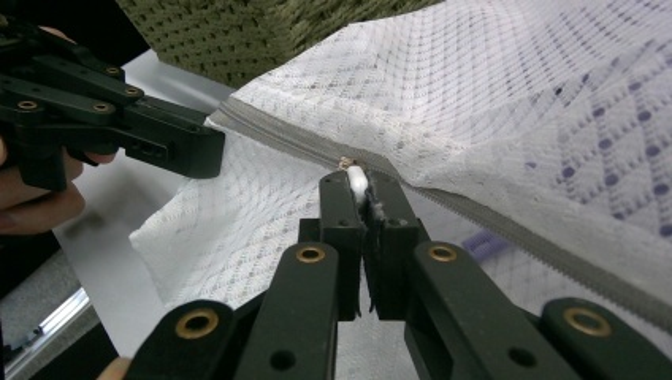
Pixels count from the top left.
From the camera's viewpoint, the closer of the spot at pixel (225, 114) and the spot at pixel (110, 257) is the spot at pixel (225, 114).
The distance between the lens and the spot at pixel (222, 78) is 0.28 meters.
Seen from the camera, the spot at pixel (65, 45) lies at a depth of 0.16 meters.
